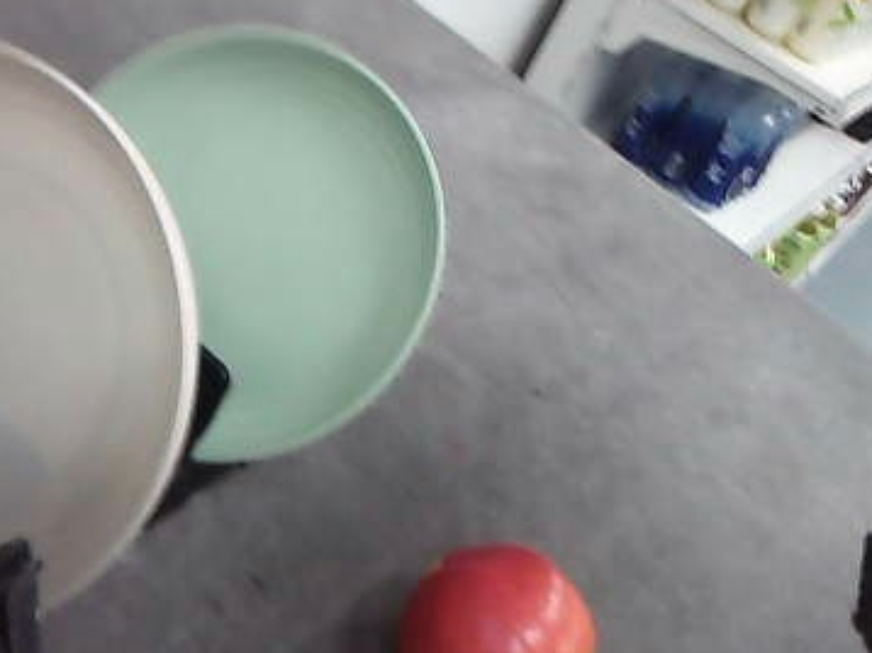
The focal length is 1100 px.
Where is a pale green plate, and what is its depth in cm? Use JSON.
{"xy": [291, 162], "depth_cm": 53.5}
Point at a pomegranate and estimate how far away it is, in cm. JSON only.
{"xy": [498, 642], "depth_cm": 44.7}
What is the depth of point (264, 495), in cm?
53.3
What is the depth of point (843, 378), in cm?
88.6
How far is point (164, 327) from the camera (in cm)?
37.2
